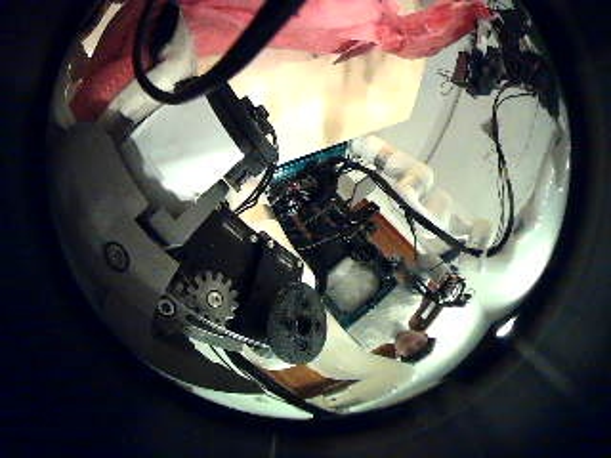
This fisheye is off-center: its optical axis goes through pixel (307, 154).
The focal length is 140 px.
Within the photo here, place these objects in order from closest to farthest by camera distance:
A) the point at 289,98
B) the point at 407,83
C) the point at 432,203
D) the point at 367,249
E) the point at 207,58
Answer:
the point at 207,58
the point at 289,98
the point at 432,203
the point at 407,83
the point at 367,249

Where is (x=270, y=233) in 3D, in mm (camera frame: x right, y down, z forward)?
(-68, 143, 237)

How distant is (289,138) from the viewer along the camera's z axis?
33.1 centimetres

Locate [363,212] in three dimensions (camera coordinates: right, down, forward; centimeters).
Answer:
(13.8, 14.3, 32.7)

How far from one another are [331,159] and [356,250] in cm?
49.9

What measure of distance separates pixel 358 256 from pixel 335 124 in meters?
0.646

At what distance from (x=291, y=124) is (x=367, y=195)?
1671mm

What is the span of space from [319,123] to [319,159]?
0.185 meters

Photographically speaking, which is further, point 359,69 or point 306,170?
point 306,170

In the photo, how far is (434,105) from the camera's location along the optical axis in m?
0.796

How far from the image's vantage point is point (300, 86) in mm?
273

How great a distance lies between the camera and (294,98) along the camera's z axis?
11.08 inches

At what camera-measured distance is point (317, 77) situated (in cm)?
27.9

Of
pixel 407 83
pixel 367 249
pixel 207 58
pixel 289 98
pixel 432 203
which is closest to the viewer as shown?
pixel 207 58

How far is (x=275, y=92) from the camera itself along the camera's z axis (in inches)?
10.00

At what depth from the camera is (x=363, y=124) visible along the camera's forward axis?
45.9cm

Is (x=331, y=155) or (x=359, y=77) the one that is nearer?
(x=359, y=77)

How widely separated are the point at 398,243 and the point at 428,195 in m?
1.326

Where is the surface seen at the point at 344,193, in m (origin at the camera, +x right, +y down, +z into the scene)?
(0.367, 0.389, 1.388)

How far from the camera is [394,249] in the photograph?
46.70 inches

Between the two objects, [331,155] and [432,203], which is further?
[331,155]

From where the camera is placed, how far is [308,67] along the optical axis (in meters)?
0.257

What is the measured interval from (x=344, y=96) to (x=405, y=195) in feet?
1.016
